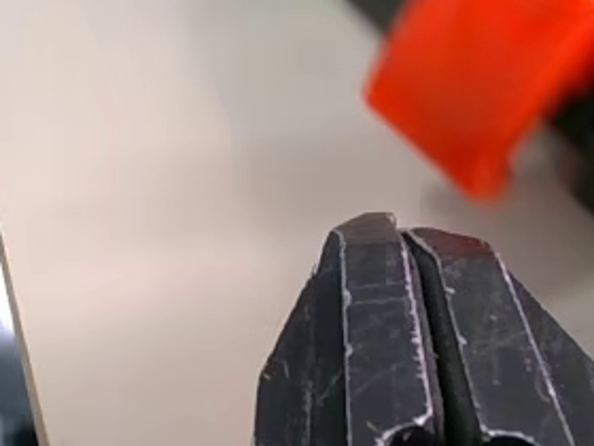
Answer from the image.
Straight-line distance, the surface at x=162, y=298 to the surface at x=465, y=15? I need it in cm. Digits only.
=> 7.5
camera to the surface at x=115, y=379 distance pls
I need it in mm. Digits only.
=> 154
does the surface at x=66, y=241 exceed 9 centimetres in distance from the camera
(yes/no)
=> Yes
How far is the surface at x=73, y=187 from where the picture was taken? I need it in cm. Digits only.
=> 17.4
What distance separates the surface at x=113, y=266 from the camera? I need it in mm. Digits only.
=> 164
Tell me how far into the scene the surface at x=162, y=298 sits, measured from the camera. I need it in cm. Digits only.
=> 16.0
